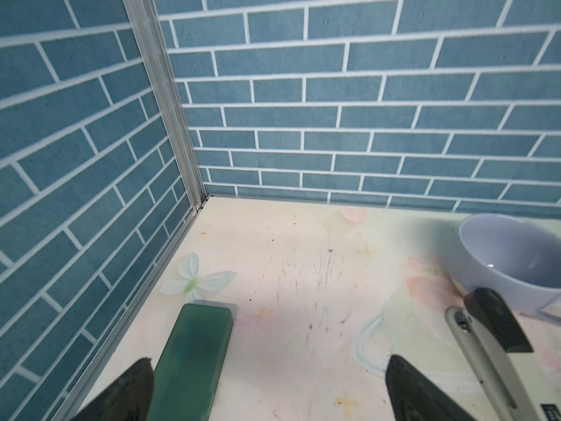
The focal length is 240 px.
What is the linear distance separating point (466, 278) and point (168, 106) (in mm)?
534

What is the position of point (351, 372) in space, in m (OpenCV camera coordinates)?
(0.080, 0.172, 0.262)

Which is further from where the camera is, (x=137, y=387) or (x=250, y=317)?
(x=250, y=317)

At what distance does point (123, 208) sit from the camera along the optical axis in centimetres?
37.9

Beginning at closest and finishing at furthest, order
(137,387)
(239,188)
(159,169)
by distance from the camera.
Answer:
(137,387), (159,169), (239,188)

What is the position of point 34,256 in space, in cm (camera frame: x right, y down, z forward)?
(-28.6, 5.0, 25.7)

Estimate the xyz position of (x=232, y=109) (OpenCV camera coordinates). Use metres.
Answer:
(-0.095, -0.180, 0.459)

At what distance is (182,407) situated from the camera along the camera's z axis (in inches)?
8.98

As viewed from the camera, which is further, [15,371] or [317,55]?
[317,55]

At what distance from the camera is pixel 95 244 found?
33.2 cm

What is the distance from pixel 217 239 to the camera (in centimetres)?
42.7

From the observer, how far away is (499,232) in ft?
1.099

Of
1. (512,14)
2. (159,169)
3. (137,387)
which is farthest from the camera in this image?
(159,169)

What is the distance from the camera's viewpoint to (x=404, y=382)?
0.077 metres

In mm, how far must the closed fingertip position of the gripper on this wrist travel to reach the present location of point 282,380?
205

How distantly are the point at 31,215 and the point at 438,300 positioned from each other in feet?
1.690

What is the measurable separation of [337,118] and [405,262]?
0.840 ft

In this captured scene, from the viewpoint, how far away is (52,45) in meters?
0.269

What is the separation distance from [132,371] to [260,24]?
44.0 centimetres

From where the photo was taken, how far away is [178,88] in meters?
0.458

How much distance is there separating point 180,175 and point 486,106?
56.4 cm

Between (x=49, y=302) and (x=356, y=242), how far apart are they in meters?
0.442

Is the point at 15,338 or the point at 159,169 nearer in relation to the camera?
the point at 15,338

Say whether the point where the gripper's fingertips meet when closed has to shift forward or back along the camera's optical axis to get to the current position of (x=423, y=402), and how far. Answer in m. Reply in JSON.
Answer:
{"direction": "back", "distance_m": 0.023}

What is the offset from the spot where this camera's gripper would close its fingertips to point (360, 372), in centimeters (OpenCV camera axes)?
(9.6, 11.5, 17.1)

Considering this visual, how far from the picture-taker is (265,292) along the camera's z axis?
341 millimetres

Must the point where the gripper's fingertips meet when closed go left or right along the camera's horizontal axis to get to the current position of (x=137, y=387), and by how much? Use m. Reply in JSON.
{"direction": "left", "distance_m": 0.043}
